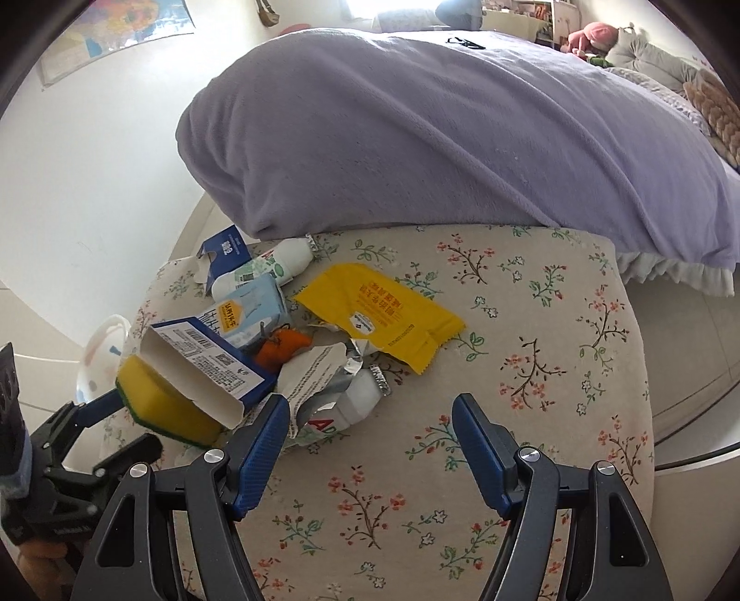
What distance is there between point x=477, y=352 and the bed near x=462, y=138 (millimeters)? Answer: 185 mm
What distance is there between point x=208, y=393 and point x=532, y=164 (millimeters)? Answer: 331 mm
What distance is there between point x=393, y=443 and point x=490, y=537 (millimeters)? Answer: 100 mm
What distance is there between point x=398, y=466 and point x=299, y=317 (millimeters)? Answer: 150 mm
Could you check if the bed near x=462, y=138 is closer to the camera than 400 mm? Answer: yes
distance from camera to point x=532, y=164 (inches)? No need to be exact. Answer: 9 in
